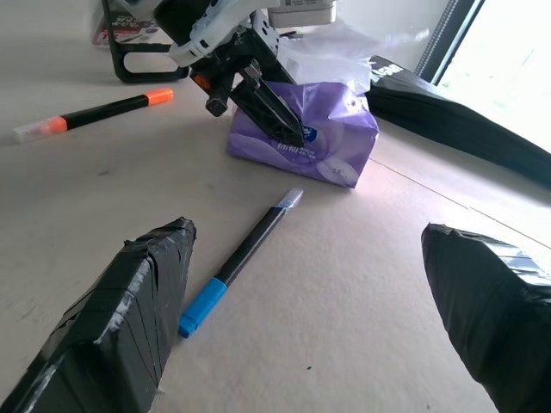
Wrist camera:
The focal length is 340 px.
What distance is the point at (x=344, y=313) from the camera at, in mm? 192 mm or so.
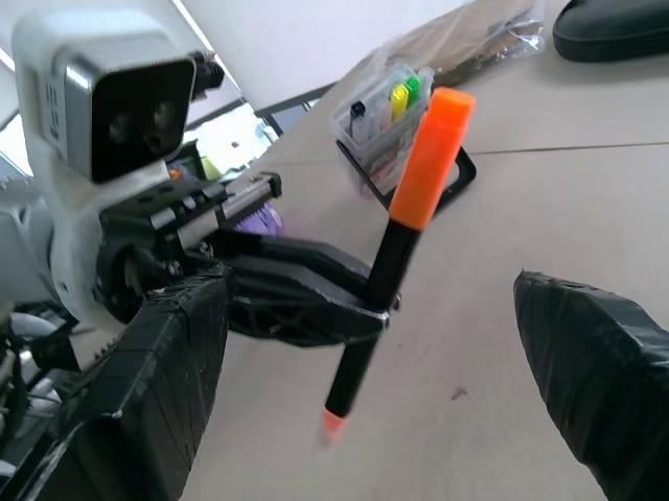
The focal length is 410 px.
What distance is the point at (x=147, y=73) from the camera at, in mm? 129 mm or so.
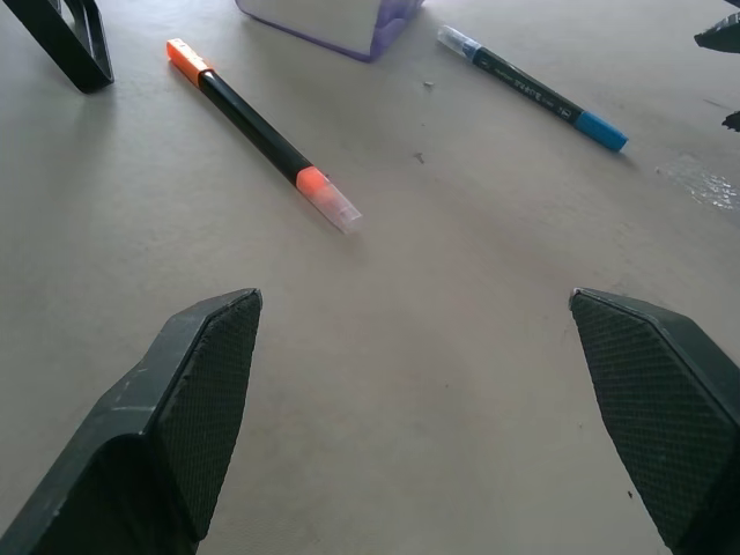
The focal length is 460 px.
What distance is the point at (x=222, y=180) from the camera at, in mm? 181 mm or so.
